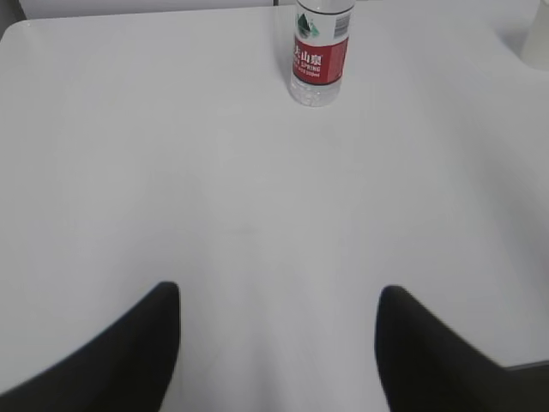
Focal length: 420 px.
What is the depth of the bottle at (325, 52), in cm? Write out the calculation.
Real size ≈ 5.8 cm
Edges: (293, 50), (345, 54)
Size in the image = √((345 − 293)² + (54 − 50)²) = 52 px
Distance = focal length × real size ÷ size in the image = 420 × 5.8 ÷ 52 = 46.8 cm
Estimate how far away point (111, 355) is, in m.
0.081
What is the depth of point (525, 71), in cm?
55.8
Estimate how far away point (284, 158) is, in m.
0.459
